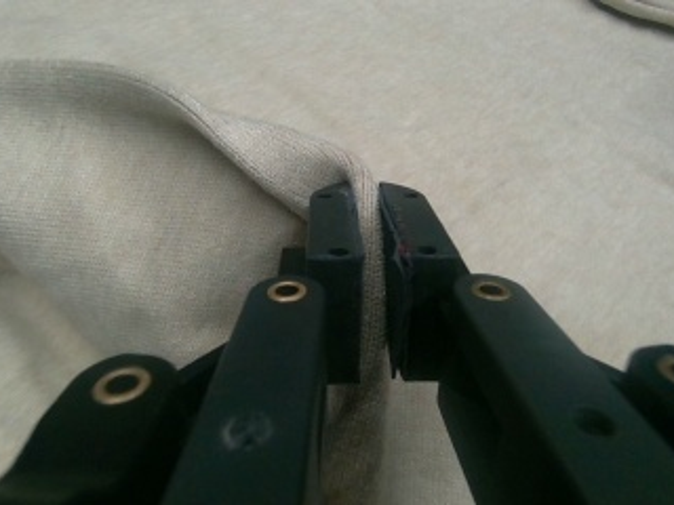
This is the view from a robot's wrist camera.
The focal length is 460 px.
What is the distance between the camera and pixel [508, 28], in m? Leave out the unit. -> 0.281
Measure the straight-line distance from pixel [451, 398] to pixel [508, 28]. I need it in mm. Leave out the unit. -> 272
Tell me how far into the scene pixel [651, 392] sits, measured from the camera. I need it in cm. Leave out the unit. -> 6.0
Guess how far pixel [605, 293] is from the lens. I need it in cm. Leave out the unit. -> 18.3
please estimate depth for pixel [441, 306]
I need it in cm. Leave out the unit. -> 8.5
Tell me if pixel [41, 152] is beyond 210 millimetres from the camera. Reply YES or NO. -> NO
